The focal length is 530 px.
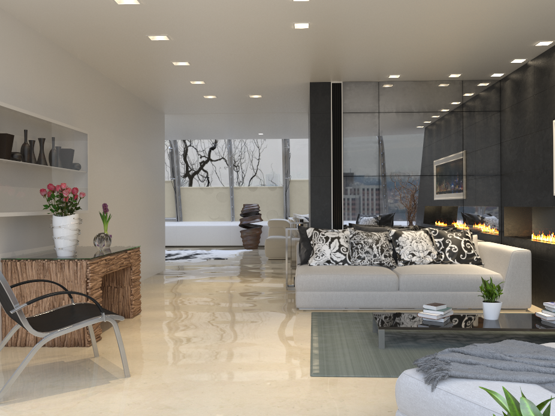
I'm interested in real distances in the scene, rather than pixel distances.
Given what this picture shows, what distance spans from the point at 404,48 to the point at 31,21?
375cm

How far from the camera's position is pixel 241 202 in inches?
606

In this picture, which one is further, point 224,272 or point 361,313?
point 224,272

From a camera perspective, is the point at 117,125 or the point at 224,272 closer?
the point at 117,125

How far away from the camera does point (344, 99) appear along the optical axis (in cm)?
733

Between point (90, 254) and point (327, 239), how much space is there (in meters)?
2.88

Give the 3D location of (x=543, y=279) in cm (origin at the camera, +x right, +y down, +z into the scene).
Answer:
(300, 81, 597)

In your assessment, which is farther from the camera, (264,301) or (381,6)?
(264,301)

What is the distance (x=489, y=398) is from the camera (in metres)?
2.09

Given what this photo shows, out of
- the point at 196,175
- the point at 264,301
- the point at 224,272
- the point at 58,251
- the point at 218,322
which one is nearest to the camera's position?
the point at 58,251

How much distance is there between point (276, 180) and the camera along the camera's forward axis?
15213 millimetres

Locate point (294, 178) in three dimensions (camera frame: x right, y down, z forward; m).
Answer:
(0.49, -0.86, 15.16)

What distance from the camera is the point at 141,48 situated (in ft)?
18.9

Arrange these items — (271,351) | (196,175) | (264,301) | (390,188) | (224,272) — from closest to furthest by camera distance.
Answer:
(271,351), (264,301), (390,188), (224,272), (196,175)

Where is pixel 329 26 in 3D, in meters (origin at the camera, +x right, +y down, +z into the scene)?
(0.49, -1.73, 5.03)

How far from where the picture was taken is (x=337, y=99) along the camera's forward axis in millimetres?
7341

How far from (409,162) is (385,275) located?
2.02 m

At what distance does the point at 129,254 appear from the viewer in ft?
18.2

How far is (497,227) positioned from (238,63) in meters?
4.11

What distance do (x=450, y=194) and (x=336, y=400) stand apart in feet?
15.4

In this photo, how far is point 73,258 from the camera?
14.9 feet

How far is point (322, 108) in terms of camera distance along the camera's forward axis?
24.1ft

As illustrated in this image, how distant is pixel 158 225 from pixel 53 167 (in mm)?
4381
